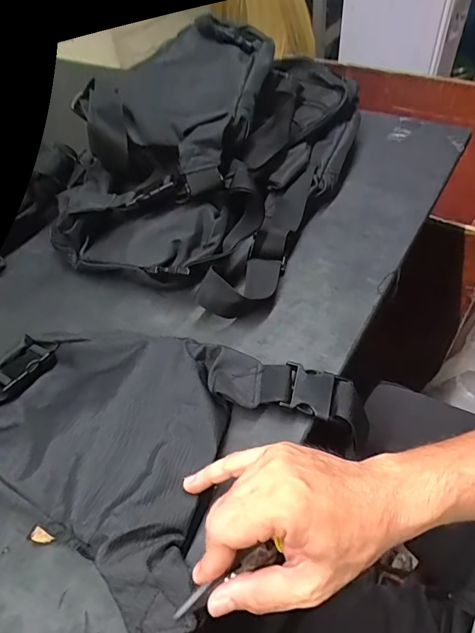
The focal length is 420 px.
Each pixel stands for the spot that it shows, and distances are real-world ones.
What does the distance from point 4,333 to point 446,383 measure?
0.952 metres

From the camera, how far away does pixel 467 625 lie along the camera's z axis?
36.2 cm

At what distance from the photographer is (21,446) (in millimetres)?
370

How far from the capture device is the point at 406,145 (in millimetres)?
636

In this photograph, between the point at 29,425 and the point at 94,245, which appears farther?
the point at 94,245

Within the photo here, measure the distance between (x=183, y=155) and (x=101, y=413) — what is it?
300mm

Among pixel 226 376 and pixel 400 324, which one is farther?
pixel 400 324

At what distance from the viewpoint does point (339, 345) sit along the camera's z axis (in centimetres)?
43.5

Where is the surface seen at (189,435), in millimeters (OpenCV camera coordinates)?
(-40, 99, 353)

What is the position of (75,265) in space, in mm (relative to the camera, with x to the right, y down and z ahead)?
(-203, -64, 531)

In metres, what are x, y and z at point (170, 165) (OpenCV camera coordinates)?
(-0.083, -0.187, 0.525)

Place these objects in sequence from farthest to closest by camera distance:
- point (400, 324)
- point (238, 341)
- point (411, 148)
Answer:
point (400, 324)
point (411, 148)
point (238, 341)

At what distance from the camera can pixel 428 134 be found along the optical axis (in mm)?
645

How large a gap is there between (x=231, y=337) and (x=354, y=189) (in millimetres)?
291

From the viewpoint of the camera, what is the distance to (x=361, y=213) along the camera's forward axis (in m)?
0.549

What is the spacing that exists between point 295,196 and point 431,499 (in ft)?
1.204

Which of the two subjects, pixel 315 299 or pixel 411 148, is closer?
pixel 315 299

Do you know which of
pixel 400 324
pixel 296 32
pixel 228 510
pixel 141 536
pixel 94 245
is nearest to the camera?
pixel 228 510

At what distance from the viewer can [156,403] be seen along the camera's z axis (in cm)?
37.1

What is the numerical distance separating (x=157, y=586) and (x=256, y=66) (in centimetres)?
55.7

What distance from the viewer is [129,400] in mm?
373

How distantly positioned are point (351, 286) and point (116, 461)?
305 millimetres

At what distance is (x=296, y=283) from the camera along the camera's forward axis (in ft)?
1.597
